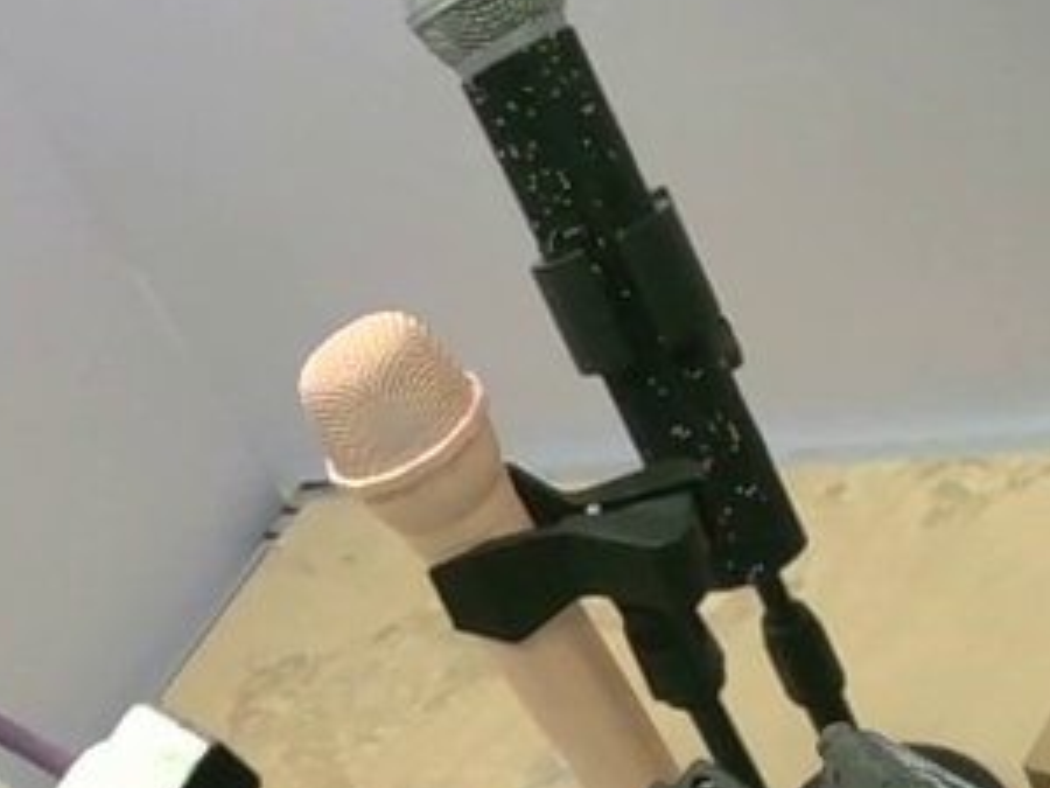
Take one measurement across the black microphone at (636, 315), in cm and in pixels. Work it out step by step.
Physical size ≈ 4.7 cm
Opposite edges: (568, 347), (708, 283)
Size in pixels = √((708 - 568)² + (347 - 283)²) = 154 px
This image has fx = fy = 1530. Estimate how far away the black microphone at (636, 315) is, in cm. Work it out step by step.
Depth = focal length × physical size / size in pixels = 1530 × 4.7 / 154 = 46.7 cm
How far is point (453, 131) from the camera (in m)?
0.901
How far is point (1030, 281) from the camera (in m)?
0.790
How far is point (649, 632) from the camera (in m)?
0.449
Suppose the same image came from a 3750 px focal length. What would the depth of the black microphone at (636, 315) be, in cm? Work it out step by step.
Depth = focal length × physical size / size in pixels = 3750 × 4.7 / 154 = 114.4 cm
